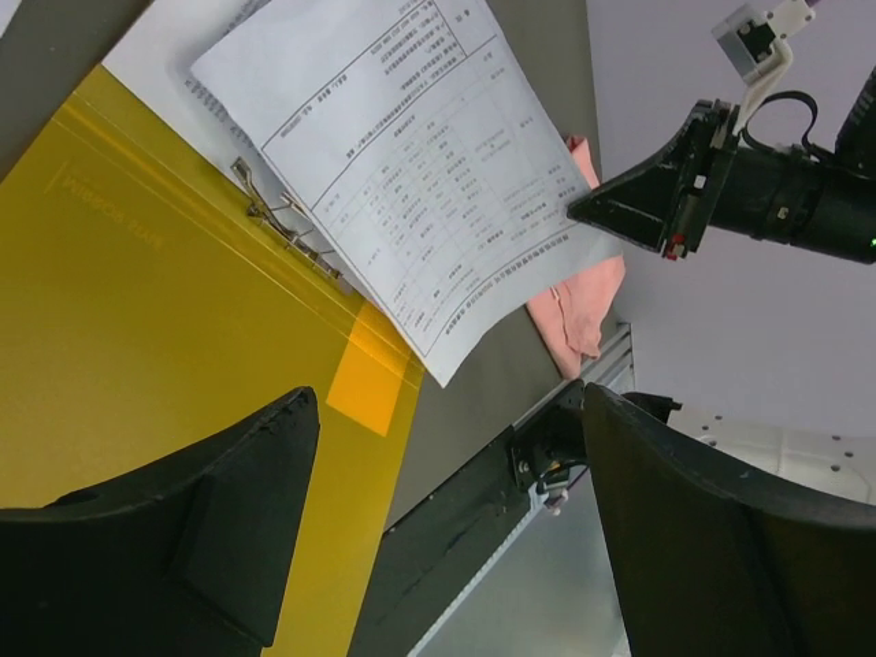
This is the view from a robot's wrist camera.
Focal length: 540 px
[request] How far is the metal clip at pixel [289, 233] laterally from where the fingertips are in inches? A rough figure will do.
[reply] 4 inches left or so.
[request] How far is the metal clip at pixel [289, 233] in front of your fingers, counting only the direction they point in inches? A rough figure will do.
[reply] Close to 8 inches.
